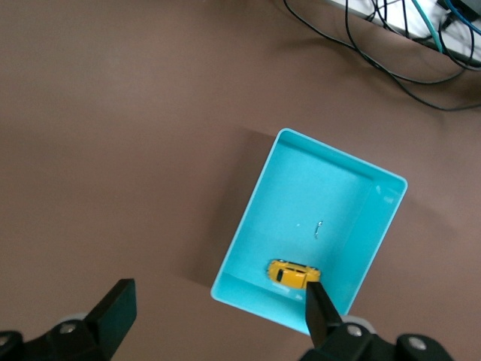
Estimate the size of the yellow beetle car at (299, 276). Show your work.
Actual size ≈ 10.4 cm
Opposite edges: (268, 269), (318, 281)
Apparent size = √((318 − 268)² + (281 − 269)²) = 51 px
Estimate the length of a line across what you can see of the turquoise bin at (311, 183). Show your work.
Actual size ≈ 24.9 cm
Opposite edges: (245, 211), (369, 264)
Apparent size = √((369 − 245)² + (264 − 211)²) = 135 px
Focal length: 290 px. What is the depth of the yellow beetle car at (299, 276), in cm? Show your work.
Distance from the camera = focal length × actual size ÷ apparent size = 290 × 10.4 ÷ 51 = 59.1 cm
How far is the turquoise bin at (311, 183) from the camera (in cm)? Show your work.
Distance from the camera = focal length × actual size ÷ apparent size = 290 × 24.9 ÷ 135 = 53.5 cm
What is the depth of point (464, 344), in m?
0.63
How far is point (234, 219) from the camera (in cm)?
59.7
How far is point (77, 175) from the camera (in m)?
0.58
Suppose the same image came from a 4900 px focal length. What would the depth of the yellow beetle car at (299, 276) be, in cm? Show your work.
Distance from the camera = focal length × actual size ÷ apparent size = 4900 × 10.4 ÷ 51 = 999.2 cm
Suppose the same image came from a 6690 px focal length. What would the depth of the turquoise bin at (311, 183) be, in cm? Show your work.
Distance from the camera = focal length × actual size ÷ apparent size = 6690 × 24.9 ÷ 135 = 1233.9 cm
